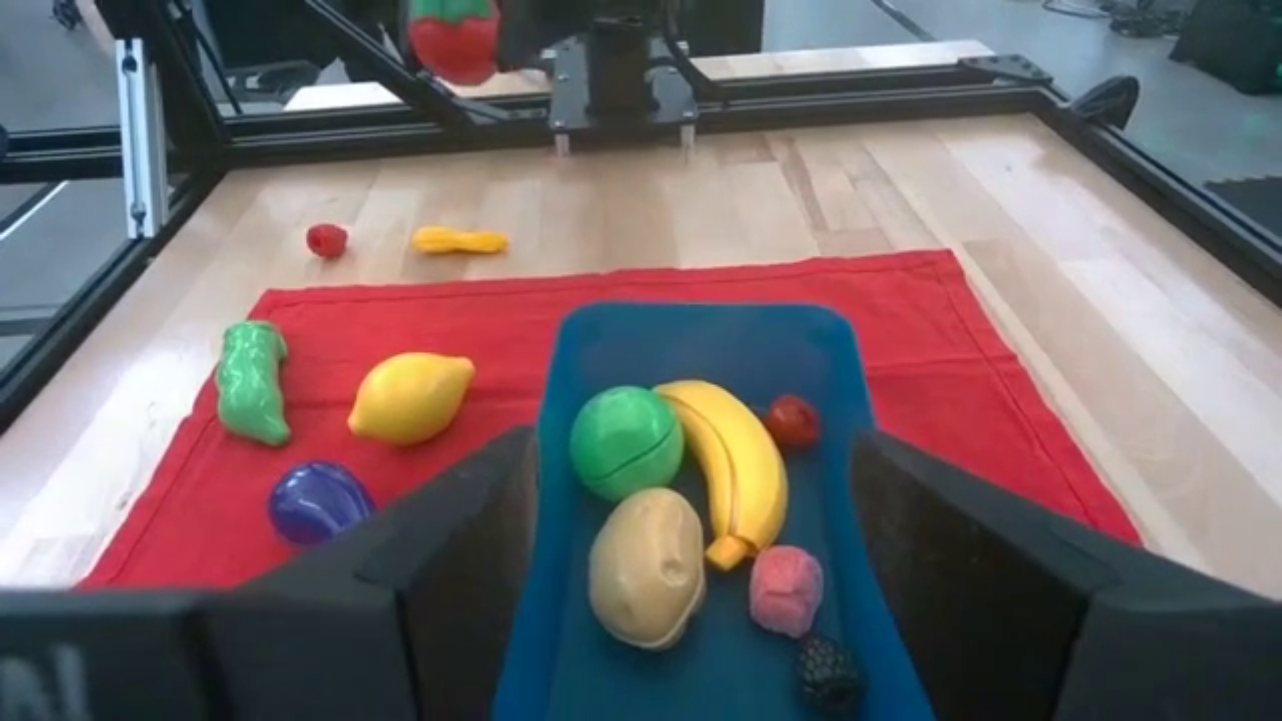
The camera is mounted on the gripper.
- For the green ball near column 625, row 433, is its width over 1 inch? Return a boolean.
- true
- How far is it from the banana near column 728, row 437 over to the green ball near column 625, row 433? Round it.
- 5 centimeters
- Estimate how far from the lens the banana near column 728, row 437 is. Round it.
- 28 centimeters
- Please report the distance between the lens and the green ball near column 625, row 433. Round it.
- 26 centimeters
